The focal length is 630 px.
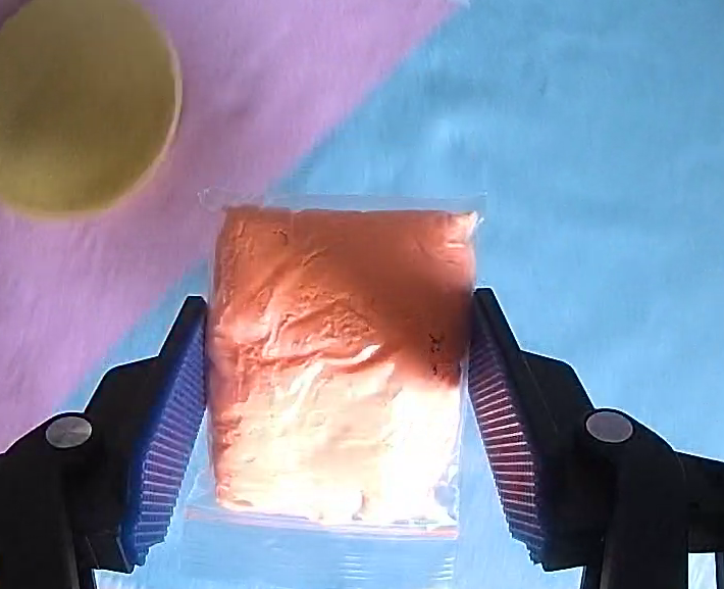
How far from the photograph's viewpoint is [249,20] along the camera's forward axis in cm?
17.3

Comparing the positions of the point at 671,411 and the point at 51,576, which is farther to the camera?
the point at 671,411

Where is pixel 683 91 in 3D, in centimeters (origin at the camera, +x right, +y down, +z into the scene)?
(10.4, -6.0, 17.3)

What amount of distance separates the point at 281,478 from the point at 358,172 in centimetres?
9.4

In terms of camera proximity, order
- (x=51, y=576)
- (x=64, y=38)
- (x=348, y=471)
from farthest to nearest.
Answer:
(x=64, y=38) > (x=348, y=471) > (x=51, y=576)

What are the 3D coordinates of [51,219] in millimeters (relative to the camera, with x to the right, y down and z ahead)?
(-93, -19, 171)

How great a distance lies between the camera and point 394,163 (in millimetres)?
172

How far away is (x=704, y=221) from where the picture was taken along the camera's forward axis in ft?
0.563

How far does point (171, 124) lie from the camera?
0.536 feet

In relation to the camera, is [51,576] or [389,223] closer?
[51,576]

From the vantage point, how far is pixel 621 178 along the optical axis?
172 mm

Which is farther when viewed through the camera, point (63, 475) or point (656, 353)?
point (656, 353)

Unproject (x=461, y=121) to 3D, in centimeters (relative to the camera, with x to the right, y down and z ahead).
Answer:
(2.9, -4.9, 17.2)

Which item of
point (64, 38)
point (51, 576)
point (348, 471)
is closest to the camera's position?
point (51, 576)

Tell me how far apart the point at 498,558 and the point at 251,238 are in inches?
4.80

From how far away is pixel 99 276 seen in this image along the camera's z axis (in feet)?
0.560

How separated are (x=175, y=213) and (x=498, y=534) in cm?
13.0

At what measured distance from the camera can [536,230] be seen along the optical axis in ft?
0.562

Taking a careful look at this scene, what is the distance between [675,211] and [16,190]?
0.641 feet

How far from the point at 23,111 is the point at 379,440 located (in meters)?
0.139

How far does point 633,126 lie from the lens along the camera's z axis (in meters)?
0.173

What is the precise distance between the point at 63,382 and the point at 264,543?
2.91 inches

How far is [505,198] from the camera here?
0.564 feet
